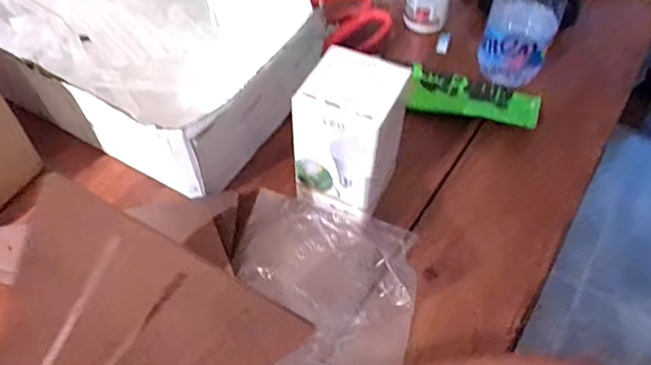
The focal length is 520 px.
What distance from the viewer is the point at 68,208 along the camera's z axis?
7.18 inches

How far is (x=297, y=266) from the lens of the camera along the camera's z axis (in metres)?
0.408

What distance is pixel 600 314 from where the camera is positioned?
1.160 metres

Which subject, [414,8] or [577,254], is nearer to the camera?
[414,8]

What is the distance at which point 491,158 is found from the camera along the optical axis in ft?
1.585

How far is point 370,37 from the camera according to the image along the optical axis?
1.836ft

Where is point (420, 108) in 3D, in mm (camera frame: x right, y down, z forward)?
(94, -73, 518)

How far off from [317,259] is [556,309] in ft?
3.329

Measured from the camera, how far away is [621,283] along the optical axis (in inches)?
47.75

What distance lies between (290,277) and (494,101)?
269 mm

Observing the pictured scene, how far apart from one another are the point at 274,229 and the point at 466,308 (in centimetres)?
16.1

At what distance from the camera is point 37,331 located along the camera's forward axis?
203mm

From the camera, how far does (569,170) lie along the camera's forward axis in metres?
0.491

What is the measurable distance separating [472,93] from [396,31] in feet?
0.458

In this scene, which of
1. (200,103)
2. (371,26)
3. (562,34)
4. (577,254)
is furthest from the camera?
(577,254)

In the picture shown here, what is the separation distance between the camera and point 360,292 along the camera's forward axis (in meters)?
0.398

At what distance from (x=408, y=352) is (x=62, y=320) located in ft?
0.809

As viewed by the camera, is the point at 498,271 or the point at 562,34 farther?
the point at 562,34

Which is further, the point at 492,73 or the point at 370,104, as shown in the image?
the point at 492,73

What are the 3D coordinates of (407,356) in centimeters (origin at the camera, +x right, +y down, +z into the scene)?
(5.8, 12.4, 37.3)

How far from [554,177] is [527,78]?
0.392ft

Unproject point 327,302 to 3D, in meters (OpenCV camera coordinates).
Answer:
(0.001, 0.091, 0.394)

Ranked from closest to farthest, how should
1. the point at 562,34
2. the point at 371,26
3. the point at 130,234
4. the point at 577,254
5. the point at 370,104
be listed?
the point at 130,234 < the point at 370,104 < the point at 371,26 < the point at 562,34 < the point at 577,254
